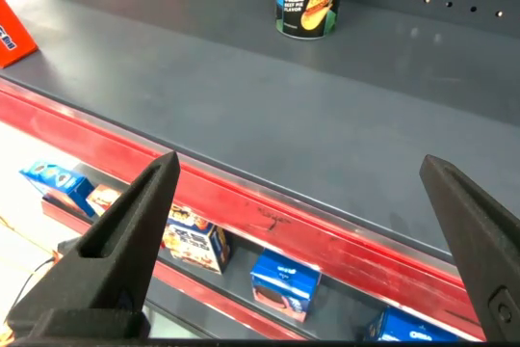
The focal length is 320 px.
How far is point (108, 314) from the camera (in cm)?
6.1
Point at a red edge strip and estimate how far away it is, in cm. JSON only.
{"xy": [382, 273], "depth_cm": 22.1}
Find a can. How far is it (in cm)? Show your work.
Location: (305, 15)
Opposite edges: (276, 19), (336, 19)
Span in the image = 336 − 276 = 60 px
True span ≈ 6.8 cm
Distance from the camera = focal length × true span / span in the image = 320 × 6.8 / 60 = 36.3 cm
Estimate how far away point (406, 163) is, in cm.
25.5
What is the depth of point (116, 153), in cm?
26.8
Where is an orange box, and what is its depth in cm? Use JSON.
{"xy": [4, 42], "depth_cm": 29.9}
